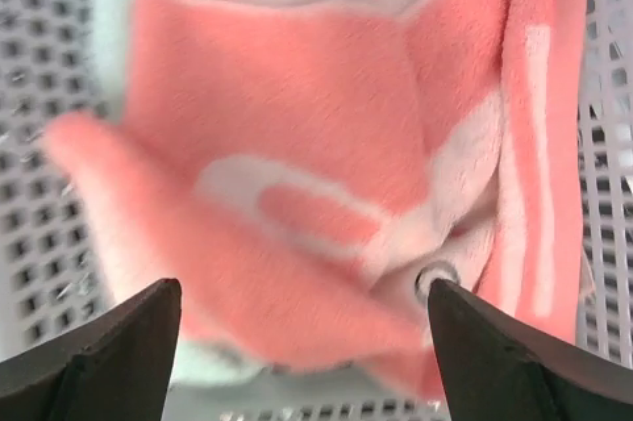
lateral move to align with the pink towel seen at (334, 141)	0.5 in right
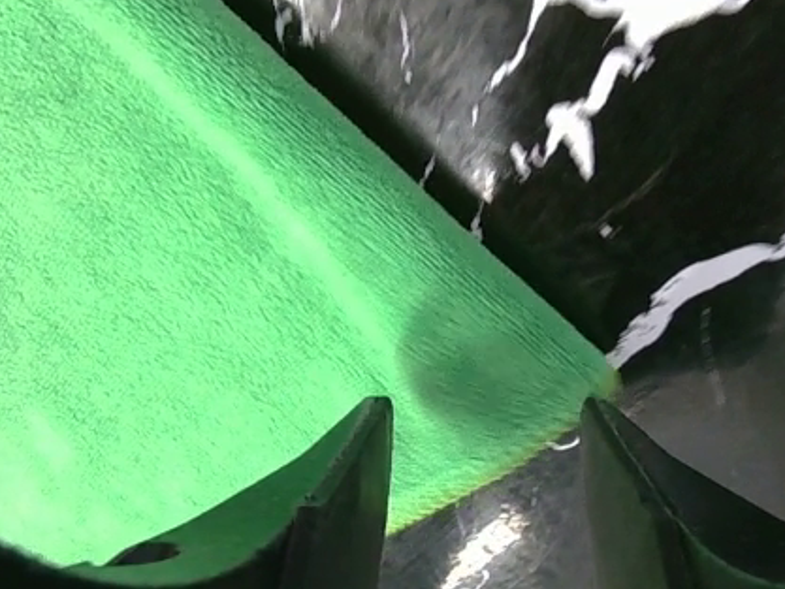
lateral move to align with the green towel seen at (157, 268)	2.9 in left
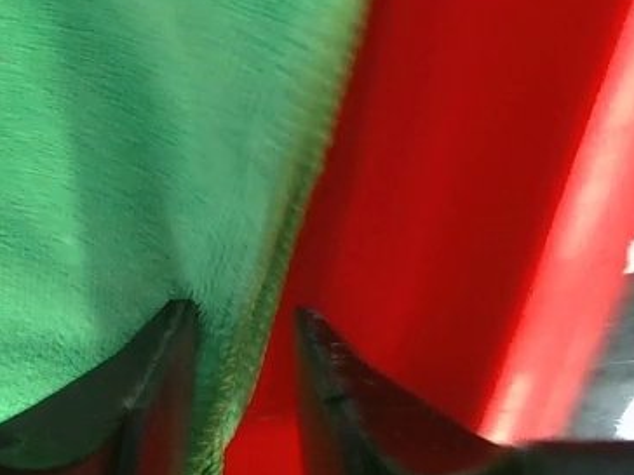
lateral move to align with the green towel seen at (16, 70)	1.7 in left
